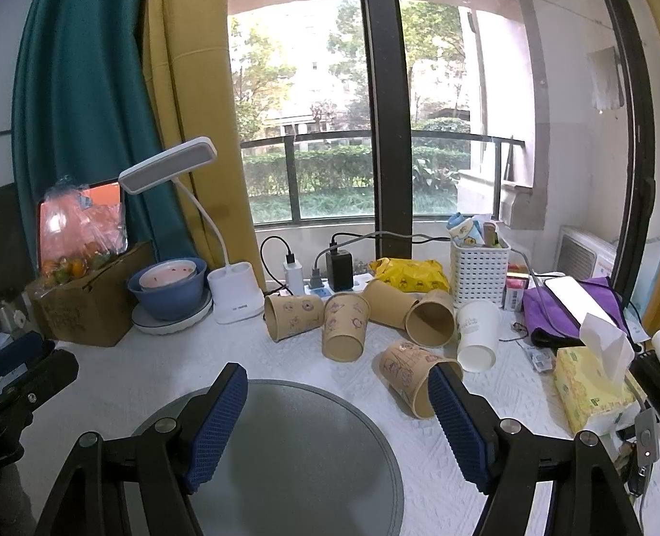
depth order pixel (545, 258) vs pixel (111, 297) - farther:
pixel (545, 258)
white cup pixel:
(476, 334)
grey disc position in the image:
(293, 476)
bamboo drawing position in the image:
not visible
